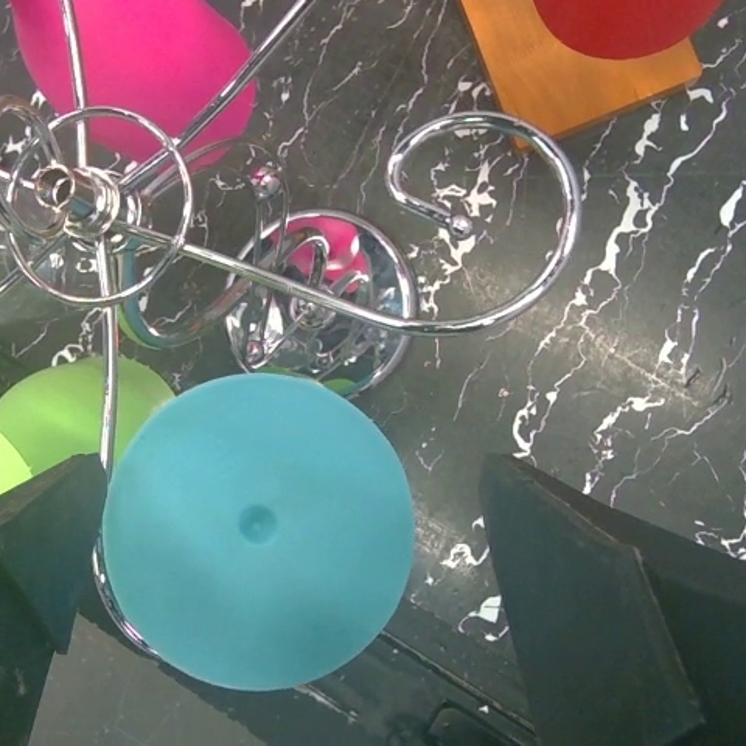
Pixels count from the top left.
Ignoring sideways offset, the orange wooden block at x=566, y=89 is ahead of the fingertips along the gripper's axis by 35cm.
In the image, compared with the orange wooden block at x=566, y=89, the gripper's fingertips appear lower.
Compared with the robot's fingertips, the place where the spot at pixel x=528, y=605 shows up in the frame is lower.
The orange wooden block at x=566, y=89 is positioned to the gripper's right.
